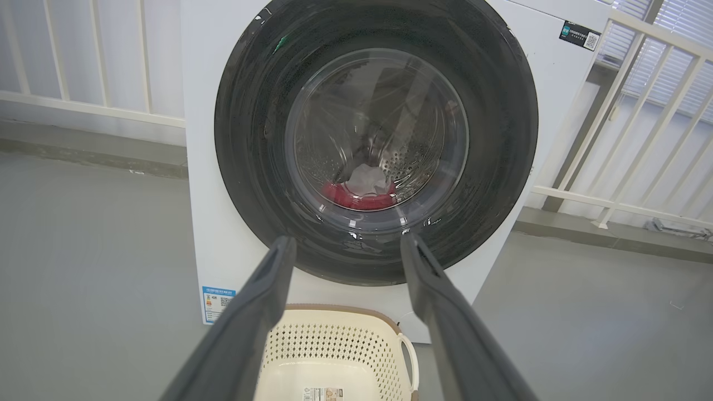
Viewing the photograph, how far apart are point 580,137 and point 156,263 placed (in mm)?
1484

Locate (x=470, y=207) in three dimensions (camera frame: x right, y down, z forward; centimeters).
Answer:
(18.2, 2.3, 43.2)

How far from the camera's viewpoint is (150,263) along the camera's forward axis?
0.699 meters

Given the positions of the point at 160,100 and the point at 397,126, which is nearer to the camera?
the point at 397,126

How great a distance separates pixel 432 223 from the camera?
46.3cm

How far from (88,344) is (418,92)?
2.454ft

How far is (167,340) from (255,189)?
0.404 metres

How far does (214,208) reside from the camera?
1.416ft

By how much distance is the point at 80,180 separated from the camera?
95.4 centimetres

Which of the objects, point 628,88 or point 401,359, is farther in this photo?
point 628,88

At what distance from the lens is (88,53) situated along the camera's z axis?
0.891 metres

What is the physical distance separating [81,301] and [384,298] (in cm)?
65.8

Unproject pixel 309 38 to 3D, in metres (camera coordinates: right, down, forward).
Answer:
(-0.056, -0.186, 0.322)

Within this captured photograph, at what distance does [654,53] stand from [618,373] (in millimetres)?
1073

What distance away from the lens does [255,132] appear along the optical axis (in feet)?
1.214

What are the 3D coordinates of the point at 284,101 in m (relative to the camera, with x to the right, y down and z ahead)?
(-0.098, -0.125, 0.369)

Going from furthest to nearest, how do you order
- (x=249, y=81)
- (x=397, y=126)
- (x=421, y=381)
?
(x=421, y=381), (x=397, y=126), (x=249, y=81)

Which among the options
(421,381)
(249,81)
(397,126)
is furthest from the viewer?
(421,381)

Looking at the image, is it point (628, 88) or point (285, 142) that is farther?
point (628, 88)

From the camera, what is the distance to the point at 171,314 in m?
0.584

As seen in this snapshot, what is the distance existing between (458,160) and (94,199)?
1.136m

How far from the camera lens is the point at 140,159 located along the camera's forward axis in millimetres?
1002

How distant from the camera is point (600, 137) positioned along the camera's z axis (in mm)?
1009
